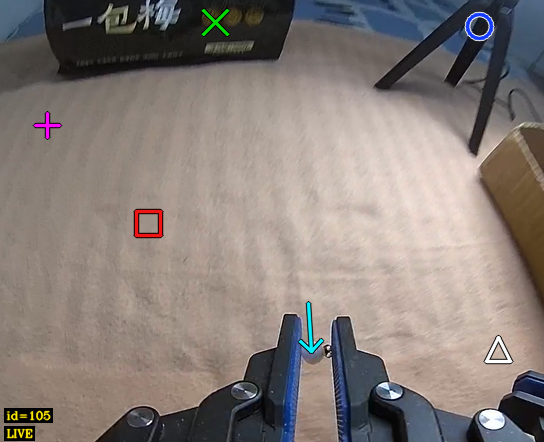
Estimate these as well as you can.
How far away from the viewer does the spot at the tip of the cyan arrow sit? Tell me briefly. That's 4.6 inches.
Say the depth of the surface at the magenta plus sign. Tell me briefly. Somewhere near 9.2 inches.
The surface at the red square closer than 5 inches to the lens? No
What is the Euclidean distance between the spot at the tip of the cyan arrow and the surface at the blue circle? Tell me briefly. 14.2 inches
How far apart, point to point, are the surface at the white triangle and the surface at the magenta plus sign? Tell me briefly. I'd say 15.4 inches.
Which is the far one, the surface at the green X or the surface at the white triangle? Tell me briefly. The surface at the green X is the farther one.
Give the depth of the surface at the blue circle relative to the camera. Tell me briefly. 10.4 inches, roughly.
